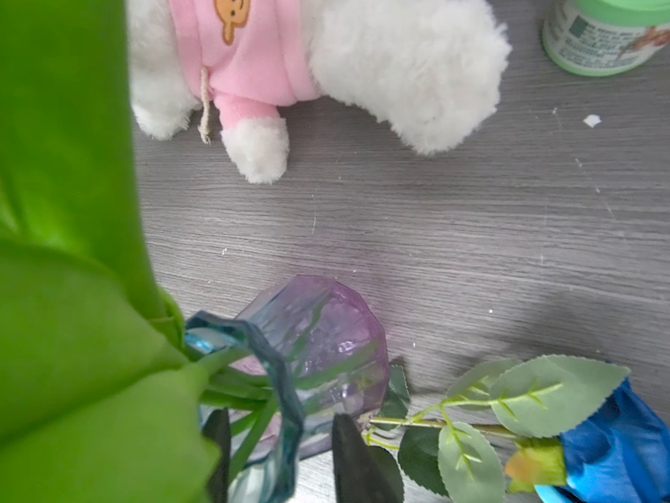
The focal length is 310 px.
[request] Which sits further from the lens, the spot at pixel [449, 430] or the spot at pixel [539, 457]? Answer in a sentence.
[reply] The spot at pixel [449, 430] is further.
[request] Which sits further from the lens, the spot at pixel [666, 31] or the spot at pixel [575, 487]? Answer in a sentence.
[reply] The spot at pixel [666, 31] is further.
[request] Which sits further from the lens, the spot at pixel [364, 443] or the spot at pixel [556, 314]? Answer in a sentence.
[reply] The spot at pixel [556, 314] is further.
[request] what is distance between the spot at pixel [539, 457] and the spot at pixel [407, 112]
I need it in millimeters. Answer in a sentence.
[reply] My estimate is 166 millimeters.
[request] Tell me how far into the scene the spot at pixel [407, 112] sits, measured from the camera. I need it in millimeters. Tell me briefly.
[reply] 171 millimeters or so.
